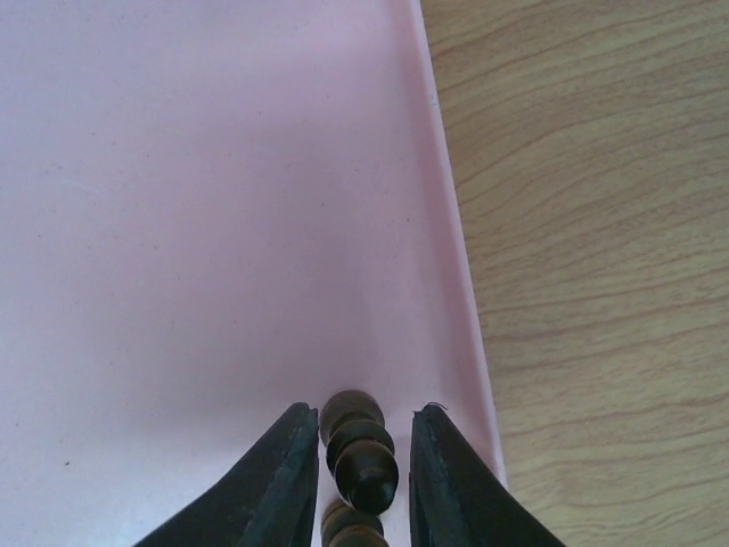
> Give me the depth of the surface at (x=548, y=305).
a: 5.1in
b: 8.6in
a
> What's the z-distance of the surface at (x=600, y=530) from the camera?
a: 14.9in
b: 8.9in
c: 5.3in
c
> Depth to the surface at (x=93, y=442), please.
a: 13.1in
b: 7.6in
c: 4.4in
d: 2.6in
c
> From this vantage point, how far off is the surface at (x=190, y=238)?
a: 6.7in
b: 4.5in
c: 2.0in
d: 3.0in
b
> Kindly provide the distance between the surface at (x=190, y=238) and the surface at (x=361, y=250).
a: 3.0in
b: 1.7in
b
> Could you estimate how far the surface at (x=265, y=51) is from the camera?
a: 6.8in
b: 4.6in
b
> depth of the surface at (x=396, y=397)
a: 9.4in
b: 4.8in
b
